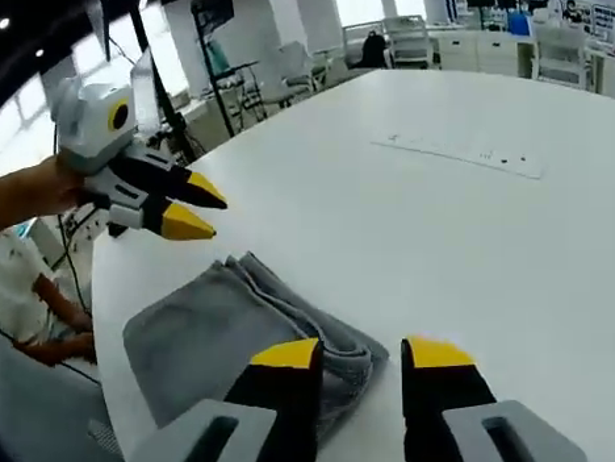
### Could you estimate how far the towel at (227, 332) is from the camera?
Around 222 millimetres.

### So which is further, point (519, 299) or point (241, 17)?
Point (241, 17), by depth.

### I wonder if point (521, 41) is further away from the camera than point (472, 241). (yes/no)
yes

